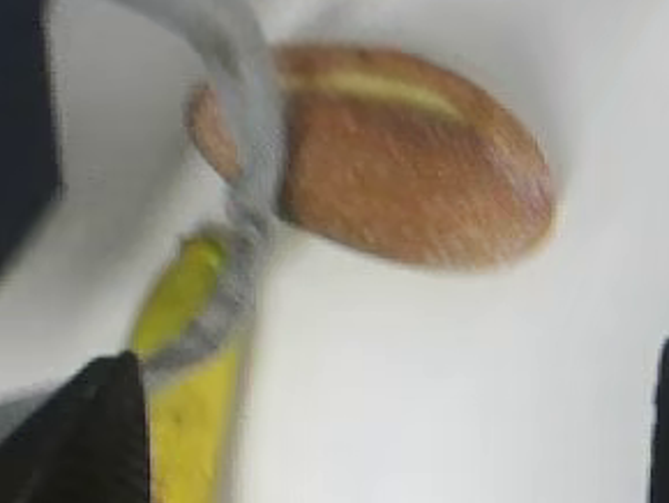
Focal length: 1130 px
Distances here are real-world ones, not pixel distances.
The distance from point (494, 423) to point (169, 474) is 10.3 centimeters.
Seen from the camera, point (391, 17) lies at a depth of 38.8 centimeters.
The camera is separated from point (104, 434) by 10.6 centimeters.
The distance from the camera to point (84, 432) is 10.1 centimeters.
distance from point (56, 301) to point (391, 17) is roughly 15.5 centimeters
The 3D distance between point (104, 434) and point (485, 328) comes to 27.2 centimeters.
